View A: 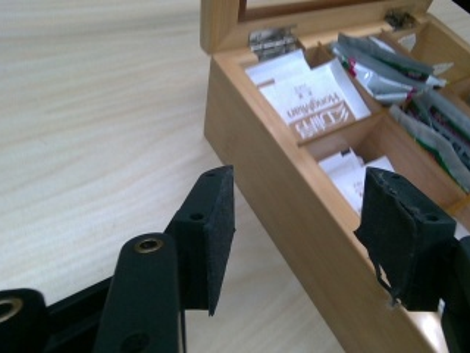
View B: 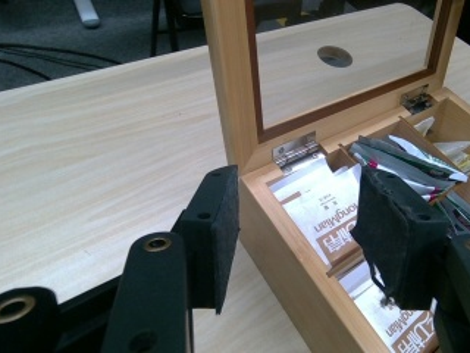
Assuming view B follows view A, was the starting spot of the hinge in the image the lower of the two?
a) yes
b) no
b
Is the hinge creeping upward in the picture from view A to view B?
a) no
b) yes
a
